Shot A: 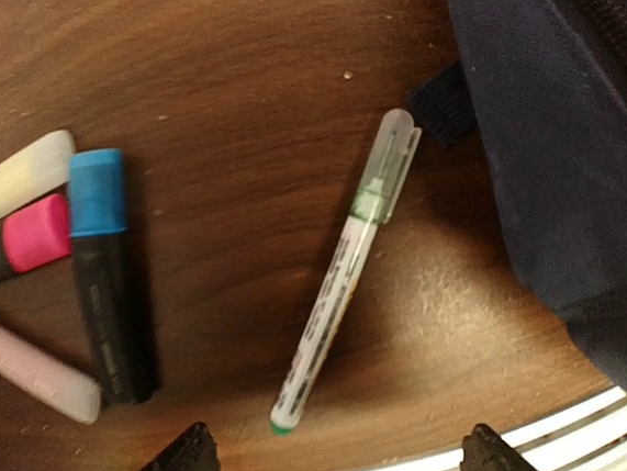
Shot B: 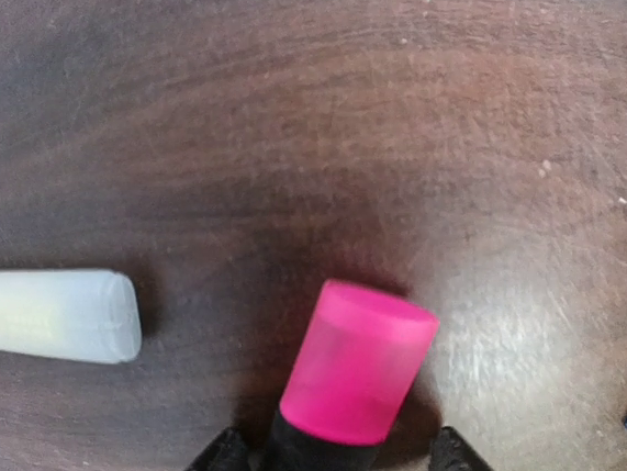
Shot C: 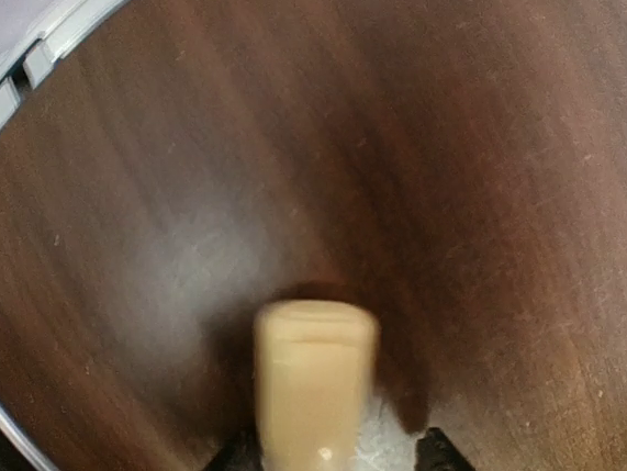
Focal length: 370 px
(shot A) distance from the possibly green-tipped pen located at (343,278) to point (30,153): 0.145m
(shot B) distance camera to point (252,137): 0.079m
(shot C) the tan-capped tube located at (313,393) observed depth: 0.070m
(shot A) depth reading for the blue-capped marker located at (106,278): 0.129m
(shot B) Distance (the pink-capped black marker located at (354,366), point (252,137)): 0.053m
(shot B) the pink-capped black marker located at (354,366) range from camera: 0.070m
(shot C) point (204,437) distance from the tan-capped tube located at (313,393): 0.045m
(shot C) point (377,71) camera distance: 0.077m
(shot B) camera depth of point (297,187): 0.080m
